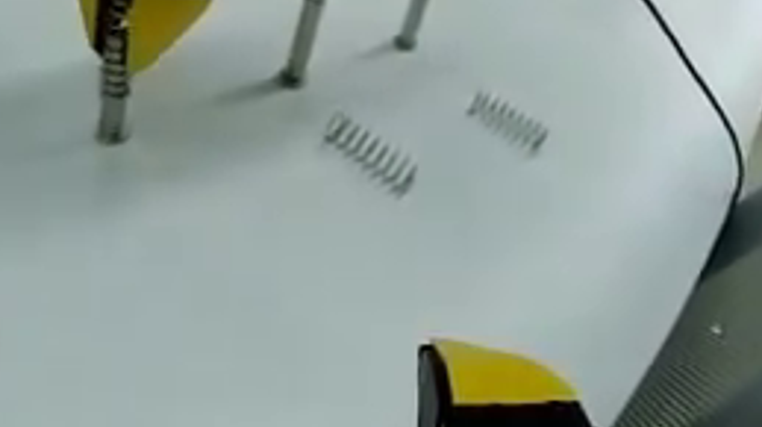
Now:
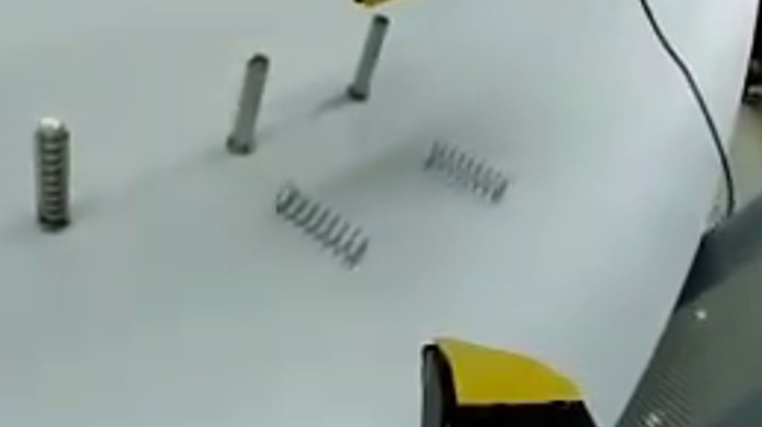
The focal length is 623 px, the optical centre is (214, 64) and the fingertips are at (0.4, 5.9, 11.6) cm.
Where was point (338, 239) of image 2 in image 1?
[387, 168]
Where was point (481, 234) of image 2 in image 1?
[519, 182]
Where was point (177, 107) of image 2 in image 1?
[229, 45]
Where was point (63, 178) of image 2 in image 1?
[124, 93]
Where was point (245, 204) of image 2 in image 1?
[295, 135]
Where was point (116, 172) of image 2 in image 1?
[170, 98]
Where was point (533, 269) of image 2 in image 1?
[568, 220]
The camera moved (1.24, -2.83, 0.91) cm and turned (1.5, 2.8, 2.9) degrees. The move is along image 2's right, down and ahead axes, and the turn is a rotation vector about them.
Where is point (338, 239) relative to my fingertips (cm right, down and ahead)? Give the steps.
Same point in image 1: (387, 168)
Lens distortion: small
Corrected for the turn = (387, 168) rotated by (-1.5, -2.8, -2.9) degrees = (361, 175)
Parallax in y = 175 - 239 = -64 px
Pixels from centre = 175 - 64 = 111 px
Depth = (focal length · move down - pixels from centre · move ahead) / parallax = (623 · (-2.83) - 111 · 0.91) / (-64) = (-1763.09 - 101.01) / (-64) = -1864.1 / (-64) = 29.1 cm
Right of the camera ≈ 6.0 cm
Down from the camera ≈ 8.5 cm
From the fingertips = (right, down, depth) - fingertips = (6.0, 8.5, 29.1) - (0.4, 5.9, 11.6) = (5.6, 2.6, 17.5) cm
Between the fingers? no
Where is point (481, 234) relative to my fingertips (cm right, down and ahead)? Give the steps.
Same point in image 1: (519, 182)
Lens distortion: too large to triangulate
Depth by eye ≈ 31.1 cm
Right of the camera ≈ 14.6 cm
Down from the camera ≈ 9.3 cm
From the fingertips = (right, down, depth) - fingertips = (14.6, 9.3, 31.1) - (0.4, 5.9, 11.6) = (14.2, 3.4, 19.5) cm
Between the fingers? no
